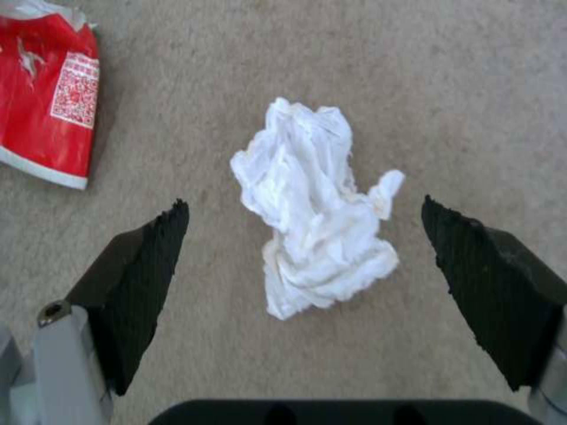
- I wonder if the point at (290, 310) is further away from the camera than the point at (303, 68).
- No
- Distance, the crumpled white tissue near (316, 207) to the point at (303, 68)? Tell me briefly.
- approx 3.5 inches
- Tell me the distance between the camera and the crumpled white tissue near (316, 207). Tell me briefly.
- 6.8 inches, roughly.
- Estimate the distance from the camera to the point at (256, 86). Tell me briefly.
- Around 8.3 inches.
